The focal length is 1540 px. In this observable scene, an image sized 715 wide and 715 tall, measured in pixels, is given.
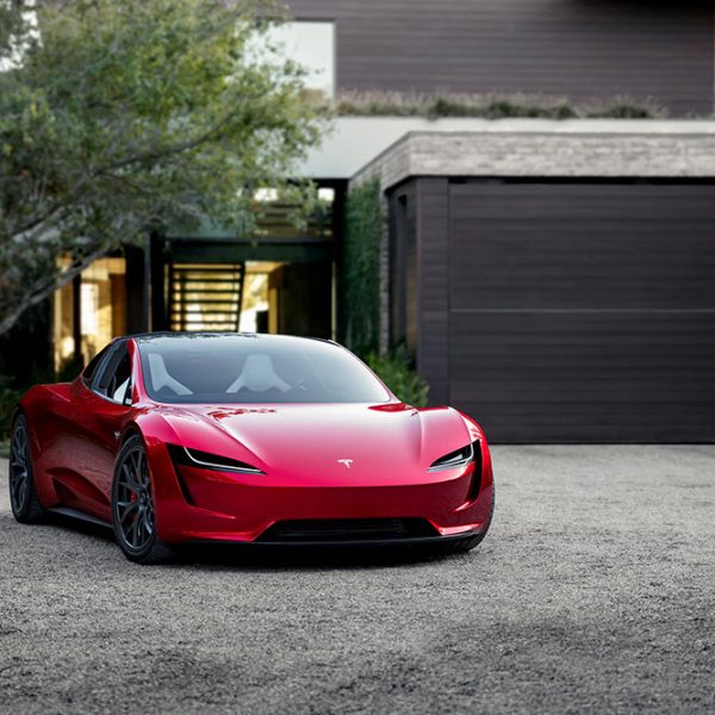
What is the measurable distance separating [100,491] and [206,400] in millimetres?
855

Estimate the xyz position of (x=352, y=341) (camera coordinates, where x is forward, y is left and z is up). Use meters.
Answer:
(25.25, 0.09, 0.26)

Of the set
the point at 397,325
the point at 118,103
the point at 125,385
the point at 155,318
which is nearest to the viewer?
the point at 125,385

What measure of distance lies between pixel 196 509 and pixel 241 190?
12559mm

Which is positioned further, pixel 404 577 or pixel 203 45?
pixel 203 45

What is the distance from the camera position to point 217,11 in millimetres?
18328

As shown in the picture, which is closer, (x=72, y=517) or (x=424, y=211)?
(x=72, y=517)

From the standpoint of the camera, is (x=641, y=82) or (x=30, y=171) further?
(x=641, y=82)

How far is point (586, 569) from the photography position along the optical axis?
7.84 metres

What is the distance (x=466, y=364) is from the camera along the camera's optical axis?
19344mm

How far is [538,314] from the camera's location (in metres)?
19.4

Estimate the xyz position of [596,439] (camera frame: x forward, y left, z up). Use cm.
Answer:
(1930, -300, -102)

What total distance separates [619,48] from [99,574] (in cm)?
2463

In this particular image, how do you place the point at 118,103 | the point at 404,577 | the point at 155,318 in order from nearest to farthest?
1. the point at 404,577
2. the point at 118,103
3. the point at 155,318

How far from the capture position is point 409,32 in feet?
97.8

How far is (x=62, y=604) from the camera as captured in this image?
22.3 ft

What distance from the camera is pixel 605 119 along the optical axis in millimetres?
25984

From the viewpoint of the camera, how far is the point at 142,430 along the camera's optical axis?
26.7 ft

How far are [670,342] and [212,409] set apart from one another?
1213cm

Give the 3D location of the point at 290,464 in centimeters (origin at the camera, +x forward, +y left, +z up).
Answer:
(782, 34, -54)

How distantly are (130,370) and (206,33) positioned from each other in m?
9.44

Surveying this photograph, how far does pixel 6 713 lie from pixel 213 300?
2328 cm

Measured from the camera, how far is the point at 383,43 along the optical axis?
29609 mm
